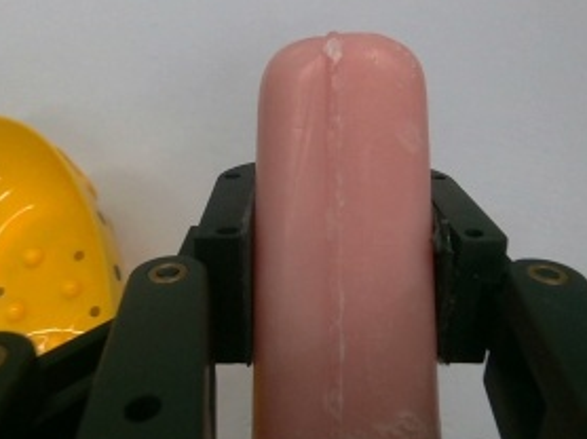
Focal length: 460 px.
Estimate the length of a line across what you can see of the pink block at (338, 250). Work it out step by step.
Real size: about 3.2 cm
Edges: (256, 250), (429, 250)
Size in pixels = 429 - 256 = 173 px
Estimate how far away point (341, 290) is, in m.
0.077
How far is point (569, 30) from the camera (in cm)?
24.9
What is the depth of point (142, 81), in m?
0.235
